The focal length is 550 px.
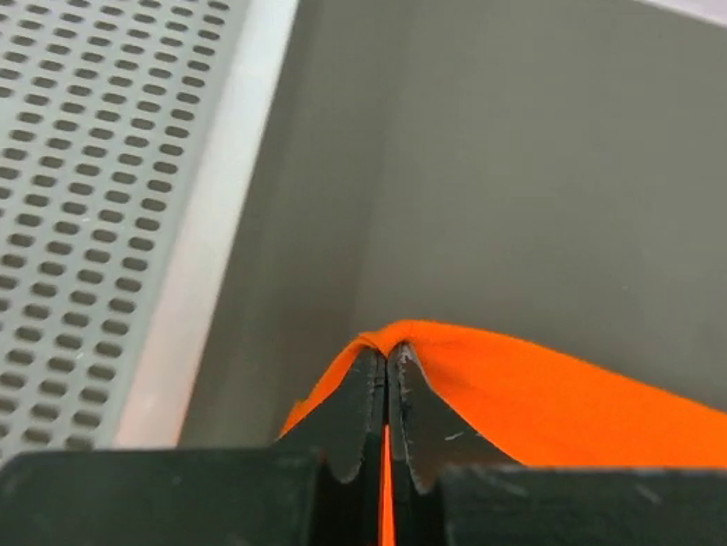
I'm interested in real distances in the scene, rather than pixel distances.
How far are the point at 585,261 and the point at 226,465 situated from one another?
0.266 m

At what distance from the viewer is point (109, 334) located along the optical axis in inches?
9.03

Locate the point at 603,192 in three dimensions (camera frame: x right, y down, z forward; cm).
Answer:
(12.7, -4.3, 28.4)

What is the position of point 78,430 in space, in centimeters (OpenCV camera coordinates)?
(-11.3, 6.3, 21.7)

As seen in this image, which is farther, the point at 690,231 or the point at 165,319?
the point at 690,231

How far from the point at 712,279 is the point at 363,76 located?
21.2 centimetres

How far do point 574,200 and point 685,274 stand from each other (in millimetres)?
69

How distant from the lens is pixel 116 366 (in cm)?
22.6

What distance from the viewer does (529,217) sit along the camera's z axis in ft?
0.900

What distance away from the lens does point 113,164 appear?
0.823 feet

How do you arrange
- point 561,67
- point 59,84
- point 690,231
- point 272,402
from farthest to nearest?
1. point 561,67
2. point 690,231
3. point 59,84
4. point 272,402

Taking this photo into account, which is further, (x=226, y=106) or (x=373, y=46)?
(x=373, y=46)

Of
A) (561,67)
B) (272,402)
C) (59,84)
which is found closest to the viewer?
(272,402)

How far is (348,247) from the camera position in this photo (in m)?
0.258

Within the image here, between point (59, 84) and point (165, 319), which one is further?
point (59, 84)

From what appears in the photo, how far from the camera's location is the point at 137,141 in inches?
10.19

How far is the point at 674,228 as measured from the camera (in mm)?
283

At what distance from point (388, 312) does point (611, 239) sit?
0.124 meters

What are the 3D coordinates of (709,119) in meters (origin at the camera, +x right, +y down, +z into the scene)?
(0.200, -0.089, 0.307)

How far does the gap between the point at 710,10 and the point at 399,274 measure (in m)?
0.265

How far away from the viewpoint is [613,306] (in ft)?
0.869

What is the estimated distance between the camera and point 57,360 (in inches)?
8.88

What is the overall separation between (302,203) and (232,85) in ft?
0.228
